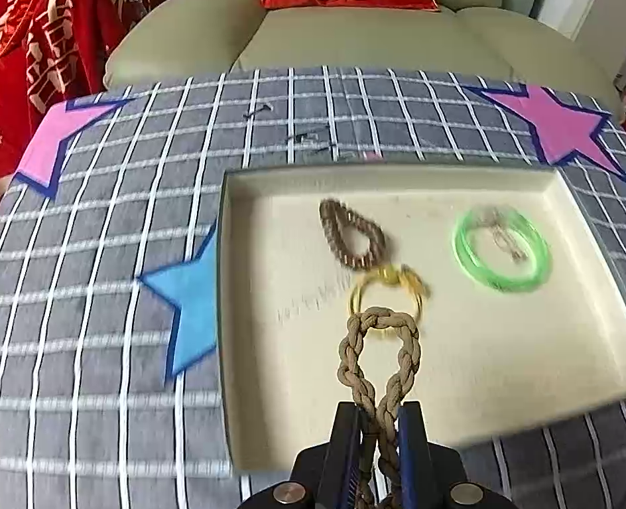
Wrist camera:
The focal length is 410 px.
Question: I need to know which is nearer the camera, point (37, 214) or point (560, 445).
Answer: point (560, 445)

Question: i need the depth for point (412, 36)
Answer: 72.7 centimeters

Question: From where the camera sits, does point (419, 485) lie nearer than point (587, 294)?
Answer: yes

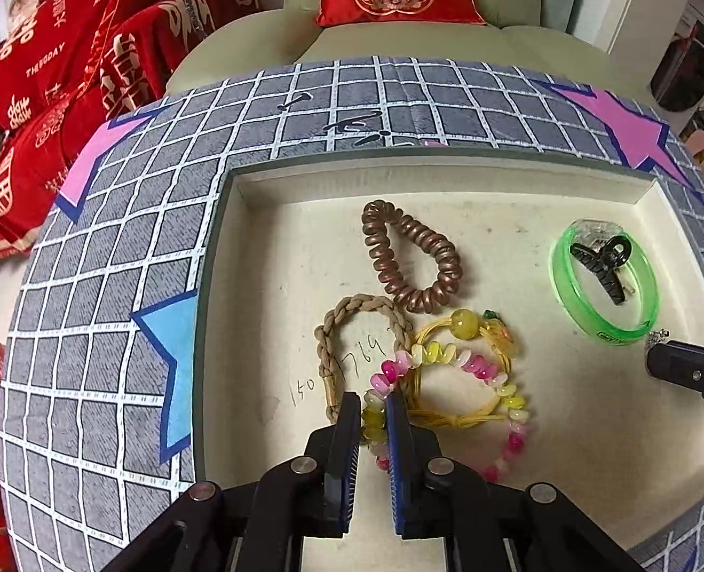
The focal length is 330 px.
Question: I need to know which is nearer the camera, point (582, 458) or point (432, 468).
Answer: point (432, 468)

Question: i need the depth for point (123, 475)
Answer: 12.3 centimeters

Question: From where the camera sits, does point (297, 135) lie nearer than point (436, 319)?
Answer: no

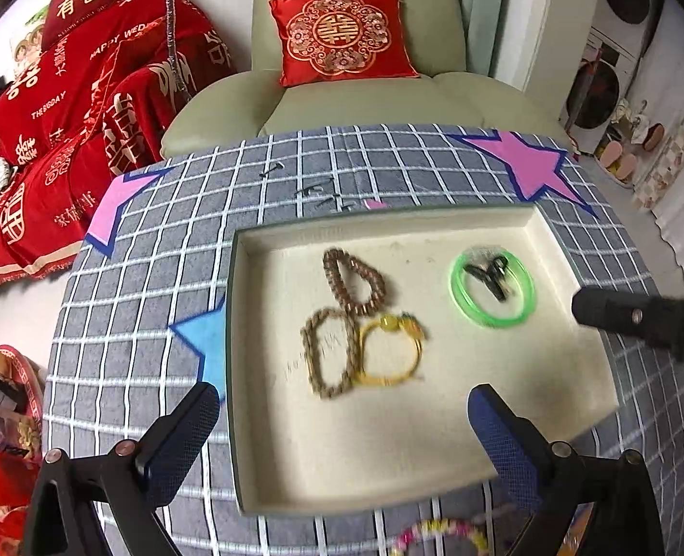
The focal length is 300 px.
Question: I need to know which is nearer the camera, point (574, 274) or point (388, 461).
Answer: point (388, 461)

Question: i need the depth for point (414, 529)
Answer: 13.9 centimeters

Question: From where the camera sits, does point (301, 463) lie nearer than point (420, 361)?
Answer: yes

